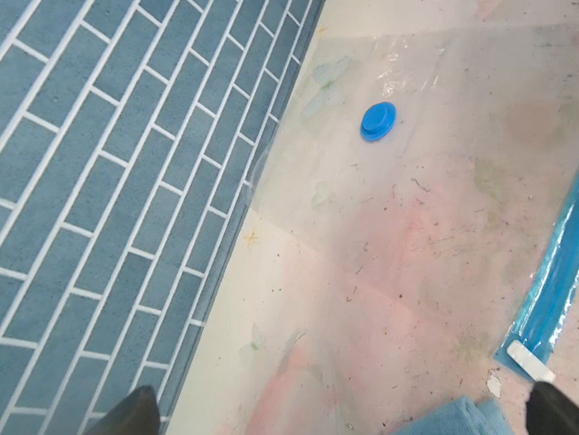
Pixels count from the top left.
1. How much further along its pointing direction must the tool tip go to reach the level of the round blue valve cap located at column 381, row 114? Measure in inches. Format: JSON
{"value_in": 15}
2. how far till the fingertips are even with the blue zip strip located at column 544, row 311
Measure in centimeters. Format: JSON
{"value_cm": 14}
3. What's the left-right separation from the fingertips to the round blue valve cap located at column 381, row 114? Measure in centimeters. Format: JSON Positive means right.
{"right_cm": 5}
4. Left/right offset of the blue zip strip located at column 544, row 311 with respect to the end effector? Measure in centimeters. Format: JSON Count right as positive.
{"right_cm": 15}
